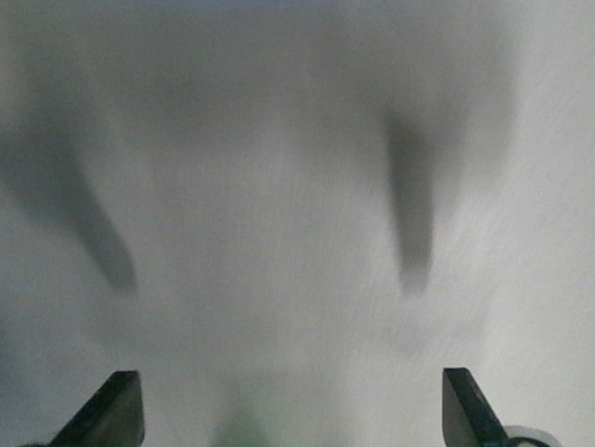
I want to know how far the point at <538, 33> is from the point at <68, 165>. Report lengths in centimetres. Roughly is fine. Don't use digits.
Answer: thirteen centimetres
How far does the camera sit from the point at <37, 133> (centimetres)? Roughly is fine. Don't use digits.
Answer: fourteen centimetres
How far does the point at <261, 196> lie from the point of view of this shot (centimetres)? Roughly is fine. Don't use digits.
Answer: fifteen centimetres
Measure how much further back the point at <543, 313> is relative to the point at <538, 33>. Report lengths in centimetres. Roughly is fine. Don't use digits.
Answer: five centimetres
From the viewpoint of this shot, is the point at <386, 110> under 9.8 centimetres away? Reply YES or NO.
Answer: NO
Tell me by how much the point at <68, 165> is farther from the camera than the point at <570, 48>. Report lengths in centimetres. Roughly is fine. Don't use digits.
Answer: three centimetres
